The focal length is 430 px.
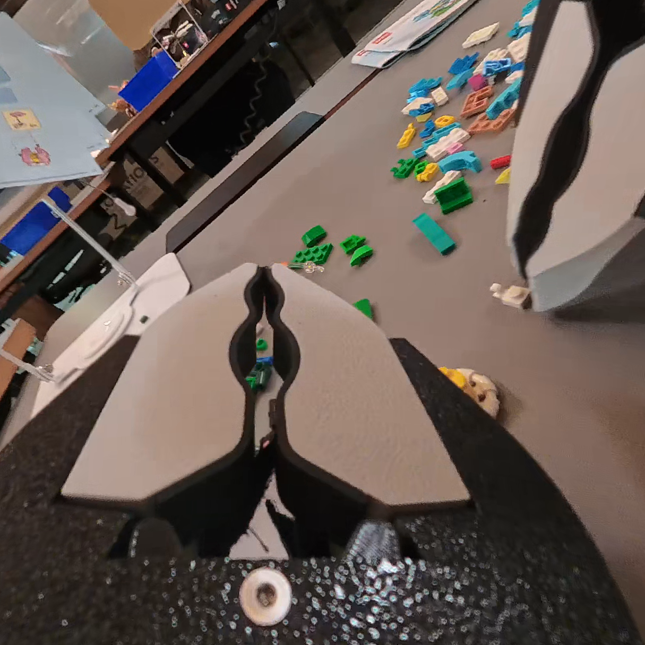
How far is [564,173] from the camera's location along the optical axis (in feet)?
0.510

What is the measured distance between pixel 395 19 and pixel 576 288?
0.587 meters

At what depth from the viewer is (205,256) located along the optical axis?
1.417ft

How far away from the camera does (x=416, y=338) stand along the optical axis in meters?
0.201

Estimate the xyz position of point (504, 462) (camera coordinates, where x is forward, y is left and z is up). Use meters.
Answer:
(0.076, -0.028, -0.022)

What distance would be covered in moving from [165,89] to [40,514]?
170.9cm

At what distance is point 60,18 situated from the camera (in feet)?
9.431

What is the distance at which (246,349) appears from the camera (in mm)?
100

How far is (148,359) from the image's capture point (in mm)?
85

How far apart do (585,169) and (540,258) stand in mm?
31

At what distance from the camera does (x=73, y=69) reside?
305.3 centimetres

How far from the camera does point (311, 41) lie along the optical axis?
354.8 cm

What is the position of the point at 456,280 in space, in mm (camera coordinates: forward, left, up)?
(210, -61, 21)

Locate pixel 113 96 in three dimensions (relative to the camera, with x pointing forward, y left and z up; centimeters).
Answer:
(323.1, 173.3, 188.2)

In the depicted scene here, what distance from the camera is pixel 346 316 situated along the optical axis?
0.105m
